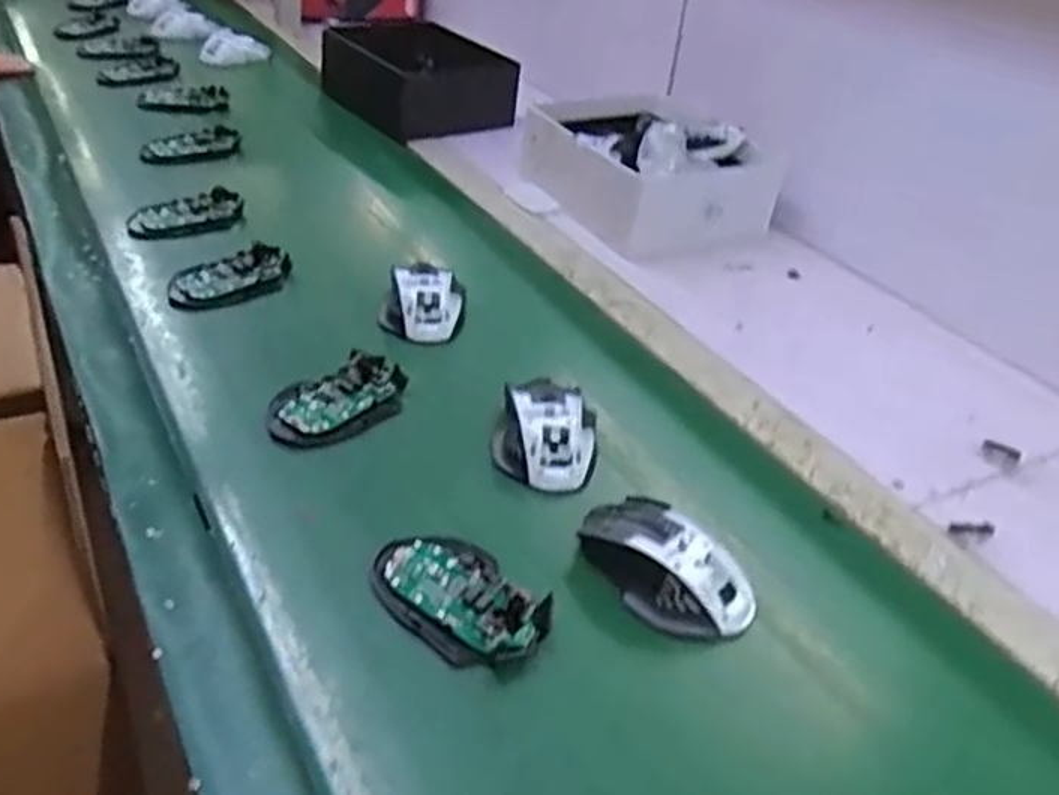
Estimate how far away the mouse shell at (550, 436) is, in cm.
67.6
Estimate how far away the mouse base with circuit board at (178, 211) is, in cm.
96.7
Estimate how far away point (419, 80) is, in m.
1.252
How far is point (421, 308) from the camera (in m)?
0.799
